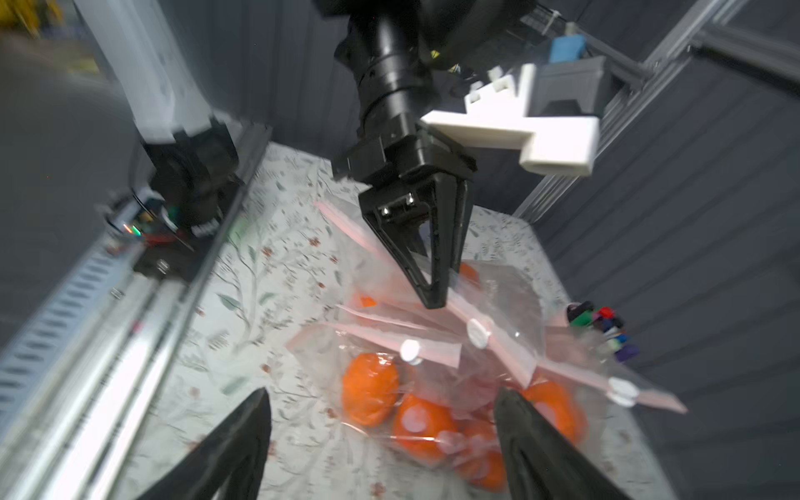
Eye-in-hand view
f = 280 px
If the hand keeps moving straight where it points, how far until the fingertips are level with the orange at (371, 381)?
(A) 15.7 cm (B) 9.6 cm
(A)
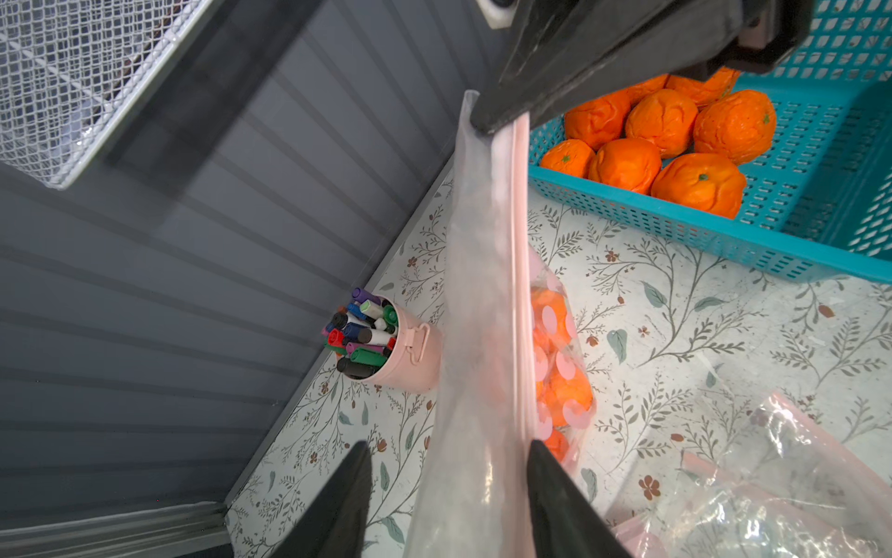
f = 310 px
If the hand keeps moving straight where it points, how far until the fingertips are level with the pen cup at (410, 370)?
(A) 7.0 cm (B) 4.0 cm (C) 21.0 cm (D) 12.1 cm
(C)
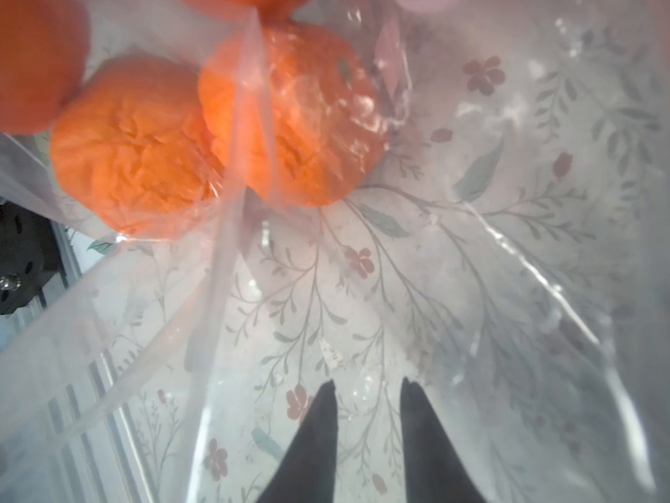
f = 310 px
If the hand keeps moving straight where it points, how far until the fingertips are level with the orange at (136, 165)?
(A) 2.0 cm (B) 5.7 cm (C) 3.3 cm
(B)
